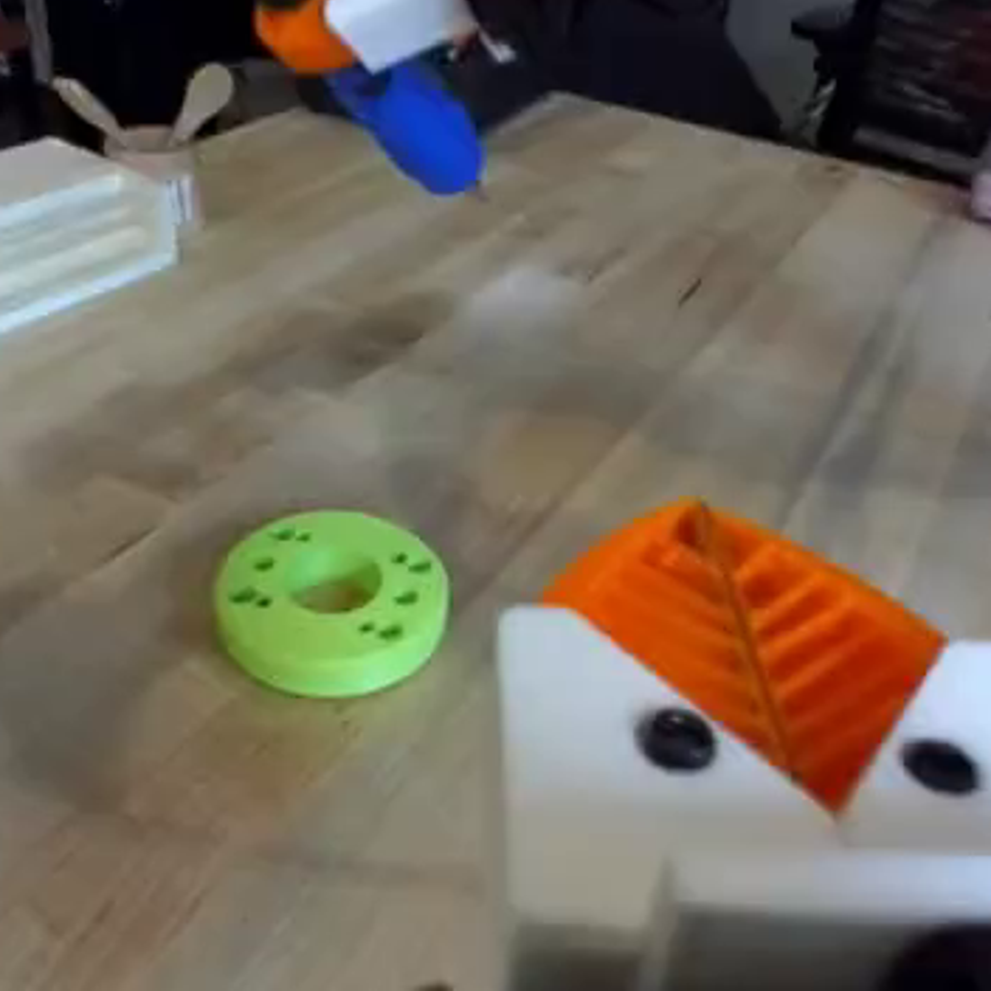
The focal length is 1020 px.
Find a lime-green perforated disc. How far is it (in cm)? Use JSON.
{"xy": [330, 581], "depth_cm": 41.5}
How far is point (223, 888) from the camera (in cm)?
31.2
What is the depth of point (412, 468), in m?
0.50
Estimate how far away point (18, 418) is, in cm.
51.0
